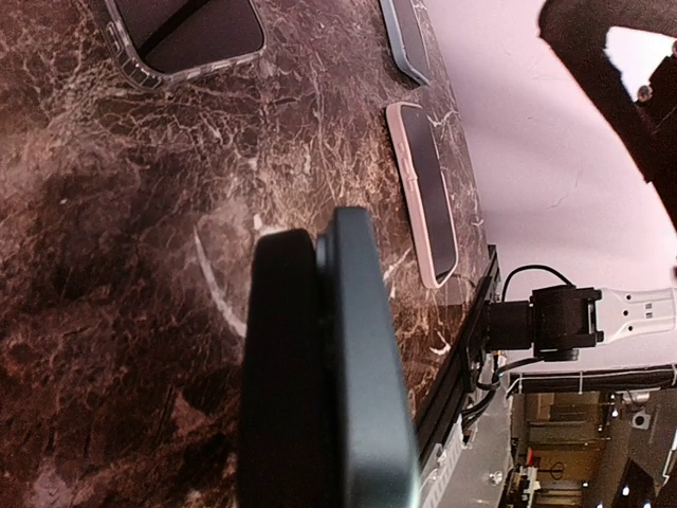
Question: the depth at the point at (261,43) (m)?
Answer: 0.139

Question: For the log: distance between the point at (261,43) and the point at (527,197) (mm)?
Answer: 541

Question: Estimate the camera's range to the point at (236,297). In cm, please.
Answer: 13.0

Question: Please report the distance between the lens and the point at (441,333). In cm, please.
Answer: 31.2

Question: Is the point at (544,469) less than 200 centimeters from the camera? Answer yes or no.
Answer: no

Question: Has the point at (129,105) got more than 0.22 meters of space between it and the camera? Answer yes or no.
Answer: no

